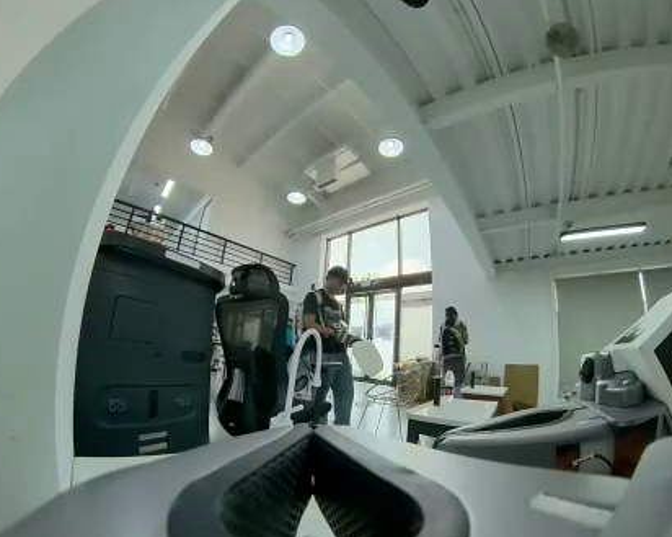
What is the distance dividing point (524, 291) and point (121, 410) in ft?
17.950

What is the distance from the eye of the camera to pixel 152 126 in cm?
425.2

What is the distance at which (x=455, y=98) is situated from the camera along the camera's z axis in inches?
62.40

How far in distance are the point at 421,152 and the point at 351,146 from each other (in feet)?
13.488

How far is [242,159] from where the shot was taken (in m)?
6.073

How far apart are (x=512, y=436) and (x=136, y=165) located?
6421 millimetres

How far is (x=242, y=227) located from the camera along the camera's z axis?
6.333 metres

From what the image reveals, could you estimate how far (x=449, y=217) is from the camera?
525.2 cm

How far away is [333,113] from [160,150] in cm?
381.6

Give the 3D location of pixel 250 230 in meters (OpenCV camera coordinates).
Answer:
(-2.315, -1.066, 6.521)

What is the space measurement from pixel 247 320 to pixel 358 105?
16.659ft

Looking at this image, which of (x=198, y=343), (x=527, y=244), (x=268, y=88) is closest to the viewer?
(x=198, y=343)

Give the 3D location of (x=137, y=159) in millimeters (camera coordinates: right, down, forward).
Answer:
(-4125, -2500, 4214)

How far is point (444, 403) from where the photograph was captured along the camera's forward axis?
134.6 centimetres

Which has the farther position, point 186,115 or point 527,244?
point 186,115

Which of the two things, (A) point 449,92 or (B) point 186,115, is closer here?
(A) point 449,92

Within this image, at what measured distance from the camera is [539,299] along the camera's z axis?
387.4 centimetres

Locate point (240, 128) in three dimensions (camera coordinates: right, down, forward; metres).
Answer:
(-2.112, -3.295, 5.171)

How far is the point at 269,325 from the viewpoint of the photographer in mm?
1038

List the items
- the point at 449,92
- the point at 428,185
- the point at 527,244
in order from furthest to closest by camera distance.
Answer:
1. the point at 428,185
2. the point at 527,244
3. the point at 449,92

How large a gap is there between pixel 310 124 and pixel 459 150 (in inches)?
157.13

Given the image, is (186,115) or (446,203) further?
(186,115)

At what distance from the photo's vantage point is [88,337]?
0.438 metres
